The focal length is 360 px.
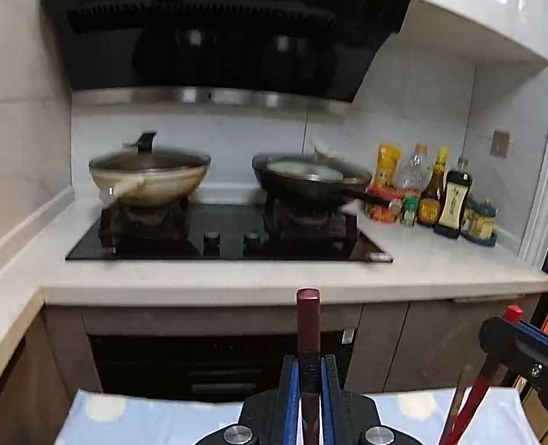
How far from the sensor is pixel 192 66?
97.1 cm

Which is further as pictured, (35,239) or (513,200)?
(513,200)

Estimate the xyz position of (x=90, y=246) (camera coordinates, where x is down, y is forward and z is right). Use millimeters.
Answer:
(43, 755, -424)

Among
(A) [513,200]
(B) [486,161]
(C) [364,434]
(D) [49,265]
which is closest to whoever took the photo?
(C) [364,434]

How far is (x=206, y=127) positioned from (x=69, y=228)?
0.52 meters

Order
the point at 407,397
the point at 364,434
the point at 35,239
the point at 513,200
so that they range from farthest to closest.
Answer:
1. the point at 513,200
2. the point at 35,239
3. the point at 407,397
4. the point at 364,434

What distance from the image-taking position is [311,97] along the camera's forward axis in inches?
42.97

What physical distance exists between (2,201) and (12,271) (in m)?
0.16

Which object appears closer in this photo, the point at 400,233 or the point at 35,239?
the point at 35,239

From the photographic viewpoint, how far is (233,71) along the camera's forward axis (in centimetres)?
100.2

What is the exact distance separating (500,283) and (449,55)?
0.91 meters

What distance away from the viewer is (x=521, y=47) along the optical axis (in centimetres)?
80.9

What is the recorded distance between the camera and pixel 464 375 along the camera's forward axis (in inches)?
9.06

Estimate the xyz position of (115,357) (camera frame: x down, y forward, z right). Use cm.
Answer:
(27.8, 68.8, -35.1)

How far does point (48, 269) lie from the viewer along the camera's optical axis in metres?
0.65

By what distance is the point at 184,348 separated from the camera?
704 mm

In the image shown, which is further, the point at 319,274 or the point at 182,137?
the point at 182,137

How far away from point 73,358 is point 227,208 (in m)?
0.63

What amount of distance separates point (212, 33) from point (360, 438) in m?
1.03

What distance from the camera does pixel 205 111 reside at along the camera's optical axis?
3.654 ft

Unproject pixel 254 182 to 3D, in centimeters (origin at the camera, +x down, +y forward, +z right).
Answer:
(-13.6, 121.8, -6.7)

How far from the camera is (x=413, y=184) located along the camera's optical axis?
121.9 cm

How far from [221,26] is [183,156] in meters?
0.38
